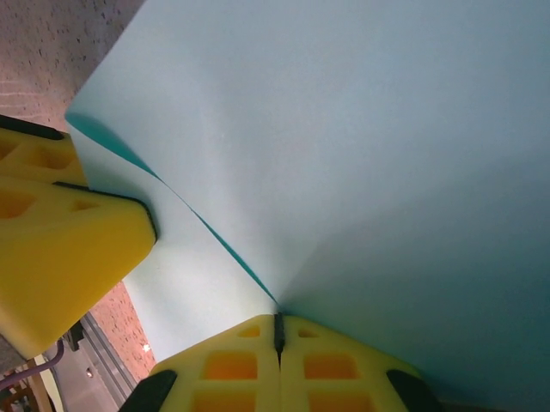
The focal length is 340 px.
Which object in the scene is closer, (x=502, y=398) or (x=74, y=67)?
(x=502, y=398)

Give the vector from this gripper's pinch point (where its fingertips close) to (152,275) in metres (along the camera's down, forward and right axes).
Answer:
(-0.011, 0.025, -0.045)

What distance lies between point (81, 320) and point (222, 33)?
317 millimetres

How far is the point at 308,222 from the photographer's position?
73 mm

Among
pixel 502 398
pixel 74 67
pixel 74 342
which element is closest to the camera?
pixel 502 398

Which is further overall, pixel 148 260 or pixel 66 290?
pixel 148 260

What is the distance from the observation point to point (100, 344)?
27.1cm

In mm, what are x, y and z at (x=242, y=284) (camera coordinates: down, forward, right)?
(21, 93, -9)

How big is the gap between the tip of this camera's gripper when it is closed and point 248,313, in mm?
11

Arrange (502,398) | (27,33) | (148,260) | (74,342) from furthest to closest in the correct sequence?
(74,342) > (27,33) > (148,260) > (502,398)

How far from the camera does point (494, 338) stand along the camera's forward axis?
0.184 ft

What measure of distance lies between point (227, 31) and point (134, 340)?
0.194 meters

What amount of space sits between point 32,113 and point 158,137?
8.24 inches

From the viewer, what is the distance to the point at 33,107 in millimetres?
229

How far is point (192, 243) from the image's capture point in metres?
0.098

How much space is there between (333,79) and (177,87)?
39 millimetres

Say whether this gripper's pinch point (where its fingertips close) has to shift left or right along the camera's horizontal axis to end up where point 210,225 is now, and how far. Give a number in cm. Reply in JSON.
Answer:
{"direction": "left", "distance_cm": 1.9}

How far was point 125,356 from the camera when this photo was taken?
0.753ft

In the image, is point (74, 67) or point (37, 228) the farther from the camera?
point (74, 67)

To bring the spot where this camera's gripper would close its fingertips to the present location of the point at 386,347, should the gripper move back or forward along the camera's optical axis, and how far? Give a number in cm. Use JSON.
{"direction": "back", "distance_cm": 2.2}

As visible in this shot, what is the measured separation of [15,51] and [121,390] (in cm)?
25.5

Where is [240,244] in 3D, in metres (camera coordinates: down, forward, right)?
(0.009, 0.088, -0.009)

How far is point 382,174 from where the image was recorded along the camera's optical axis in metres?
0.061

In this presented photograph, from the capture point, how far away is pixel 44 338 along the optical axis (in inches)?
2.98

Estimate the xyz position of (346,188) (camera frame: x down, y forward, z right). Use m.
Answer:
(-0.004, 0.065, 0.014)

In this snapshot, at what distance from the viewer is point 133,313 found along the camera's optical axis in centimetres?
19.2

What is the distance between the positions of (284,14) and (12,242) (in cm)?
6.8
